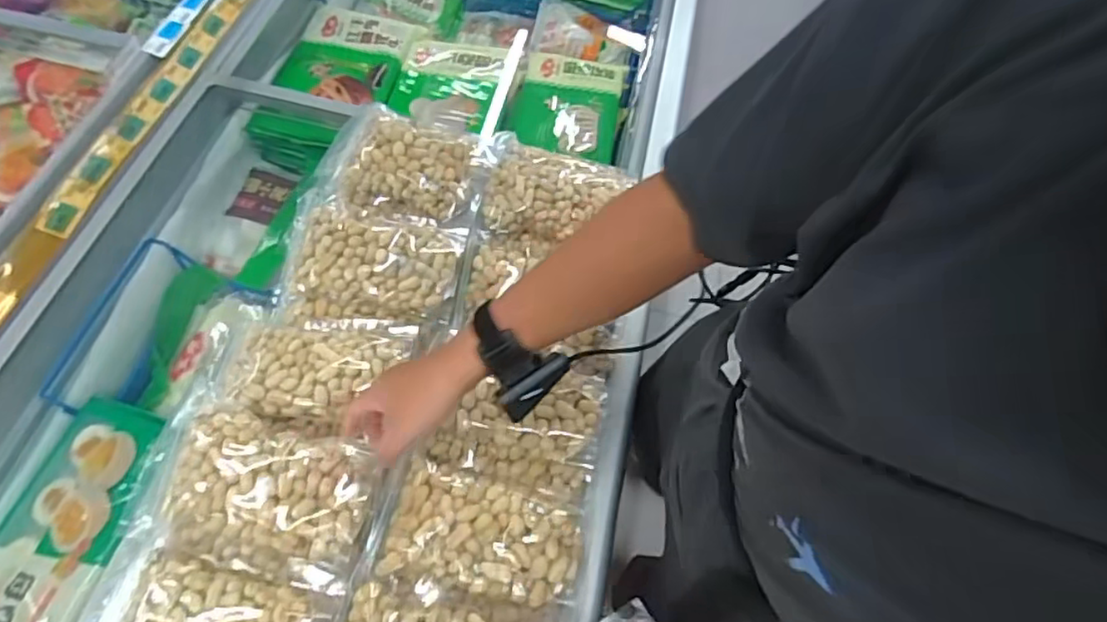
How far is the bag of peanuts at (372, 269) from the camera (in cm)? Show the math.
Endpoints: (285, 262), (462, 262)
Actual size ≈ 21.6 cm
Apparent size = 462 - 285 = 177 px
Focal length ≈ 640 px
Depth = focal length * actual size / apparent size = 640 * 21.6 / 177 = 78.1 cm
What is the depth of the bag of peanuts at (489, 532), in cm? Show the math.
Endpoints: (391, 513), (577, 565)
Actual size ≈ 19.4 cm
Apparent size = sqrt((577 - 391)^2 + (565 - 513)^2) = 193 px
Depth = focal length * actual size / apparent size = 640 * 19.4 / 193 = 64.3 cm
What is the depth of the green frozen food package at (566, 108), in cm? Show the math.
Endpoints: (511, 102), (620, 123)
Actual size ≈ 19.5 cm
Apparent size = sqrt((620 - 511)^2 + (123 - 102)^2) = 111 px
Depth = focal length * actual size / apparent size = 640 * 19.5 / 111 = 112.4 cm
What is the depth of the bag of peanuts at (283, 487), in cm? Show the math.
Endpoints: (167, 471), (368, 520)
Actual size ≈ 20.1 cm
Apparent size = sqrt((368 - 167)^2 + (520 - 471)^2) = 207 px
Depth = focal length * actual size / apparent size = 640 * 20.1 / 207 = 62.1 cm
